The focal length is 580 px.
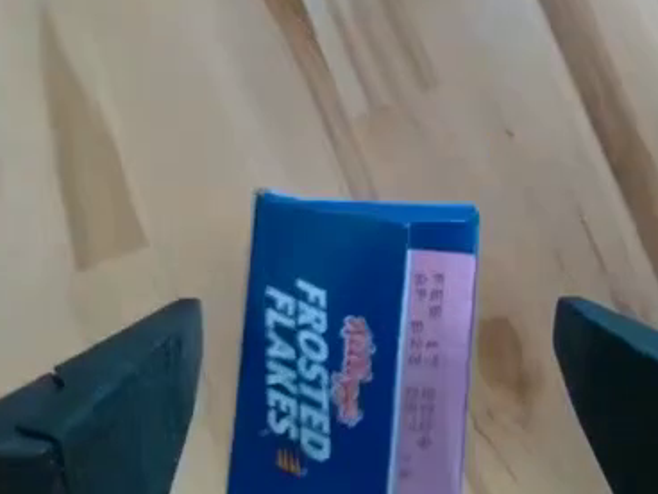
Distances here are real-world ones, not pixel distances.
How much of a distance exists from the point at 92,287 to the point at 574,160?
199mm

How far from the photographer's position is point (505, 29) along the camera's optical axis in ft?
0.747

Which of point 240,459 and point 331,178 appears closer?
point 240,459

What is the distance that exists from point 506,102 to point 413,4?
0.055m

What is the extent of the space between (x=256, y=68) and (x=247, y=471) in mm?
169

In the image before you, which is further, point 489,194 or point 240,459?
point 489,194

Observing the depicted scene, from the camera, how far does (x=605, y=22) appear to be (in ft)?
0.736

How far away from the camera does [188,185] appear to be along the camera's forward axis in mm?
236

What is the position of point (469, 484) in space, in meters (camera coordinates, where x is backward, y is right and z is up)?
(-0.223, 0.053, -0.089)

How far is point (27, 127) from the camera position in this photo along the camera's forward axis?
0.242 meters

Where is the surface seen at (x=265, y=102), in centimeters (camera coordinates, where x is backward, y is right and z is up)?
(-23.4, -2.6, 5.9)

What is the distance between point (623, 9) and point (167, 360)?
22.6cm

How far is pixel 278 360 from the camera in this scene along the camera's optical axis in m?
0.110

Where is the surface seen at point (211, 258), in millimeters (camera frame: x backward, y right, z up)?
(-234, -47, -4)

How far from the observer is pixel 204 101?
0.237 m

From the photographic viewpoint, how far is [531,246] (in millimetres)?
224

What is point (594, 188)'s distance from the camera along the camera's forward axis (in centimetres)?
22.3

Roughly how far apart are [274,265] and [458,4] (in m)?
0.168

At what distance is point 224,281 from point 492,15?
151 mm

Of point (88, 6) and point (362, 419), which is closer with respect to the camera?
point (362, 419)

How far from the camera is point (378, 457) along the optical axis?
4.06 inches
